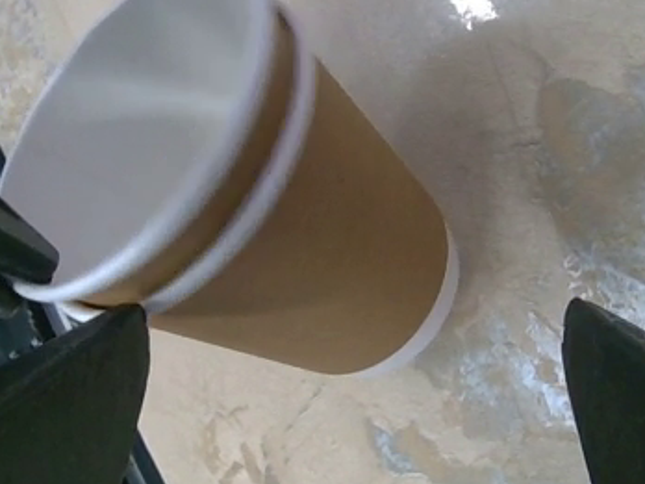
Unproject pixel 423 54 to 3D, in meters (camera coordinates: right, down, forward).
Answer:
(0.032, -0.060, 0.231)

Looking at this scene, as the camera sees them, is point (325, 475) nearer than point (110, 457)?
No

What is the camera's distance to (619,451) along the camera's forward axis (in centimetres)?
11.4

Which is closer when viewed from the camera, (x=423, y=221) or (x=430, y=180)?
(x=423, y=221)

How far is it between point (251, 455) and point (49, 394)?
22.3 centimetres

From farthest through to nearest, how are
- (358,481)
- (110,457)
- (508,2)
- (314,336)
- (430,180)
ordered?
(358,481)
(430,180)
(508,2)
(314,336)
(110,457)

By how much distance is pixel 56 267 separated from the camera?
0.164 metres

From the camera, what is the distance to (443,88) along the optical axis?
0.747 feet

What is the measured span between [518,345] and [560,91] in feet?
0.256

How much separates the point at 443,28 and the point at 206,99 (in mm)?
80

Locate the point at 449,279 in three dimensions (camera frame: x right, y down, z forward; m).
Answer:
(0.038, 0.011, 0.218)

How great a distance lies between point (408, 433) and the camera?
25.8 cm

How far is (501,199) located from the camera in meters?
0.220

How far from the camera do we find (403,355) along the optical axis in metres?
0.216

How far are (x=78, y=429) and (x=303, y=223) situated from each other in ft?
0.196

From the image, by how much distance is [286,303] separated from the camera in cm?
16.4

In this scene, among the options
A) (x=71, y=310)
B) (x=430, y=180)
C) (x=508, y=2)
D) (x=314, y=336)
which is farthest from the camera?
(x=430, y=180)

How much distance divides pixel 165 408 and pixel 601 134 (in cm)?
24.3

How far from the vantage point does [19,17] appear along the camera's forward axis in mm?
386

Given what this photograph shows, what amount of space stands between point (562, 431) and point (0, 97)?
346mm

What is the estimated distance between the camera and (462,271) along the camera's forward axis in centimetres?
23.3

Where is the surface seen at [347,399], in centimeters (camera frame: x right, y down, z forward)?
(1.0, 5.9, 27.5)

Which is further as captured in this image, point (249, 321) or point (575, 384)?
point (249, 321)
